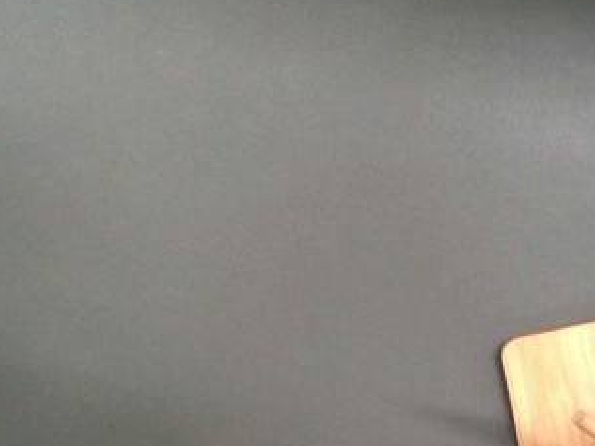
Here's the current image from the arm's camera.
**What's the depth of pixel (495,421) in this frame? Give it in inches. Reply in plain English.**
Seen from the camera, pixel (495,421) lies at a depth of 21.9 in.

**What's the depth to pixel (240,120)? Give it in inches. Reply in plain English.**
From the viewpoint of this photo, pixel (240,120) is 23.1 in away.

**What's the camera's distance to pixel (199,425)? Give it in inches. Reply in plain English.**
From the lens, pixel (199,425) is about 23.3 in away.

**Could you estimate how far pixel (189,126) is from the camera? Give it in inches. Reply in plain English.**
Pixel (189,126) is at a depth of 23.3 in.

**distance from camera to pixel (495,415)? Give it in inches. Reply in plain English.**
From the lens, pixel (495,415) is about 21.9 in away.

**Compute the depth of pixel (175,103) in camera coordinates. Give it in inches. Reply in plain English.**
The distance between the lens and pixel (175,103) is 23.4 in.

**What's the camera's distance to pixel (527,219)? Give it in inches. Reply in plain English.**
The depth at pixel (527,219) is 21.8 in.

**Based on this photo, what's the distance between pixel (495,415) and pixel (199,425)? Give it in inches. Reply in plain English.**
The distance separating pixel (495,415) and pixel (199,425) is roughly 9.1 in.

